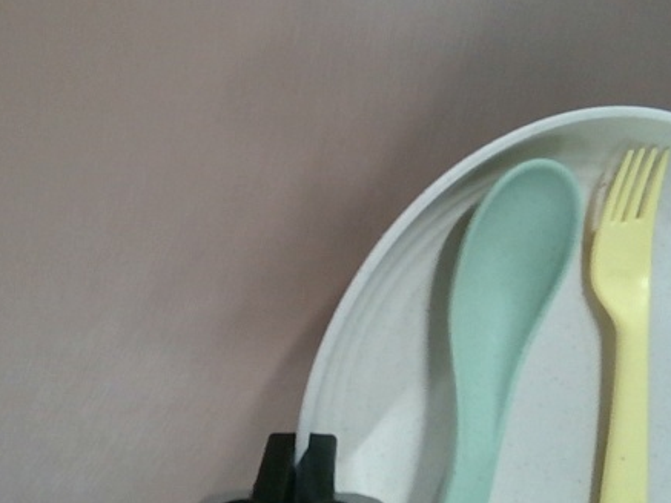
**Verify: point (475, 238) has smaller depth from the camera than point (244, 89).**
Yes.

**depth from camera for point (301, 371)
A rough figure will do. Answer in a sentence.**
Relative to the camera, point (301, 371) sits at a depth of 22 cm.

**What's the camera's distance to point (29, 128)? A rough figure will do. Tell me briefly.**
Judging by eye, point (29, 128) is 21 cm from the camera.

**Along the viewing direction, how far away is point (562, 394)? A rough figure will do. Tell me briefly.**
Point (562, 394) is at a depth of 19 cm.

